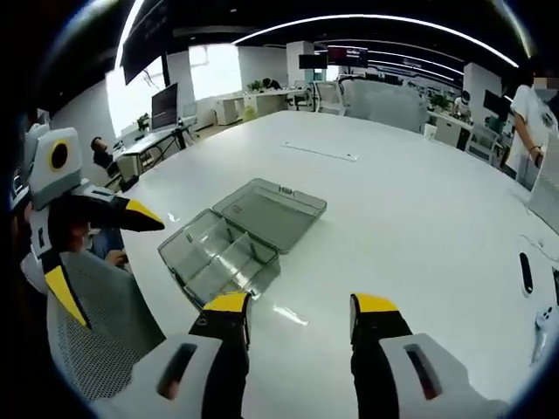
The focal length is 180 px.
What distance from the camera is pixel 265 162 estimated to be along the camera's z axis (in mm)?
513

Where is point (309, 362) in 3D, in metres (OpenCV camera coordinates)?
(0.017, 0.163, 0.151)

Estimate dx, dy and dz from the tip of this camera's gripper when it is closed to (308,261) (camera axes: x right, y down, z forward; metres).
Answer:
(0.009, 0.014, 0.131)

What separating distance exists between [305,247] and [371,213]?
0.146m

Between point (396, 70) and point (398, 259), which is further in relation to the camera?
point (396, 70)

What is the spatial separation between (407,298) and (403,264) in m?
0.057

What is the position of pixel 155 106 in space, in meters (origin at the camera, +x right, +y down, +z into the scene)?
(-0.786, -0.602, 0.692)

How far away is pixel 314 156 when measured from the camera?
0.528 m

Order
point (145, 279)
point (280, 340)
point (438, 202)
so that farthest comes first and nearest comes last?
point (438, 202), point (145, 279), point (280, 340)

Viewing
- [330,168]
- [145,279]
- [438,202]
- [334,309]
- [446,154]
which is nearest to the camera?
[334,309]

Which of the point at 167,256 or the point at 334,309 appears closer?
the point at 334,309

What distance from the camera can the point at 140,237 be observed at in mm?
309

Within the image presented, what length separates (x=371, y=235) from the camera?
0.285 meters

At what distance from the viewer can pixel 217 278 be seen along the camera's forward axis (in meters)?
0.217

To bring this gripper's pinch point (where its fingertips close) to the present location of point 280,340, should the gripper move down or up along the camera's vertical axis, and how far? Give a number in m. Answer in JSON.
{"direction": "down", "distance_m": 0.091}

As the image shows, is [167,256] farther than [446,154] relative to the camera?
No

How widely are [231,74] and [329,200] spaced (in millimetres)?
5296

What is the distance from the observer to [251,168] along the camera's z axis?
494 millimetres

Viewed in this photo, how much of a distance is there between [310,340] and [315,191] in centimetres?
29.0

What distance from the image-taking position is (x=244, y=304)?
3.42 inches

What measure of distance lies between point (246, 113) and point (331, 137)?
3.736 meters

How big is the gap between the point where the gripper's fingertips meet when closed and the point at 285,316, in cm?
10.1

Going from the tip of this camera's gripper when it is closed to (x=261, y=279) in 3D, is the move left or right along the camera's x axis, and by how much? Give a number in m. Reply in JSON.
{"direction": "left", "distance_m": 0.050}

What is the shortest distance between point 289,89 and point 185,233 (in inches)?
177.99

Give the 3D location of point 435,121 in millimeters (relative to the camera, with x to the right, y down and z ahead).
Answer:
(1928, -1248, 1738)

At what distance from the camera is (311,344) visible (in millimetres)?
168

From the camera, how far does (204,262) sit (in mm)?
259
